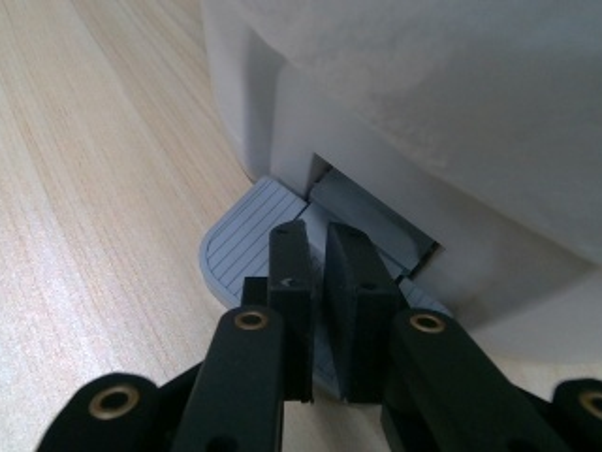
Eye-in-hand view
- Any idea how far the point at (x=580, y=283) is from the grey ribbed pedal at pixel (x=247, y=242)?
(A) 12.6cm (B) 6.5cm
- (B) 6.5cm
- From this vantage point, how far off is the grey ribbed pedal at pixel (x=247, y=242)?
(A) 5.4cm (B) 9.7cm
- (B) 9.7cm
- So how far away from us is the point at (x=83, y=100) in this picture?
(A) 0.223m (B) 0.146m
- (B) 0.146m
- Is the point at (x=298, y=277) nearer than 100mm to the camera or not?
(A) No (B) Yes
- (B) Yes
